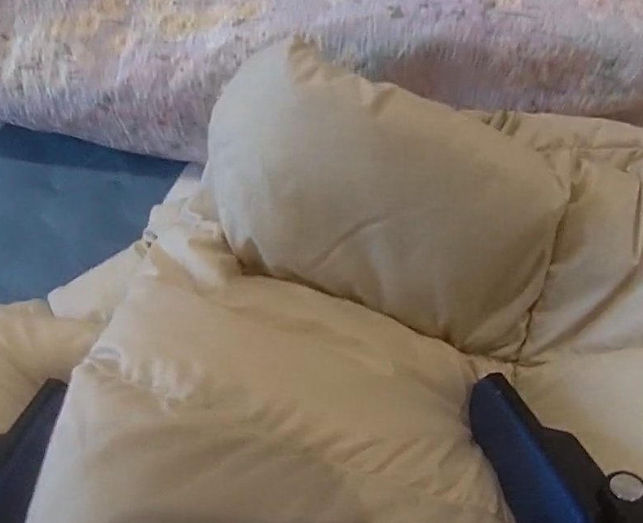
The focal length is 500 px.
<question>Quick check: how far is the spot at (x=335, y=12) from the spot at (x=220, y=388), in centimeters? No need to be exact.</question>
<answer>I get 12cm.</answer>
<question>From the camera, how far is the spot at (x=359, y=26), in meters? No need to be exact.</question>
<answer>0.14m from the camera.</answer>
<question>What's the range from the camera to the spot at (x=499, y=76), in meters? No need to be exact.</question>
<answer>About 0.14m from the camera.</answer>
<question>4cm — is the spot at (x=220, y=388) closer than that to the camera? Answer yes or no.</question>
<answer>no</answer>
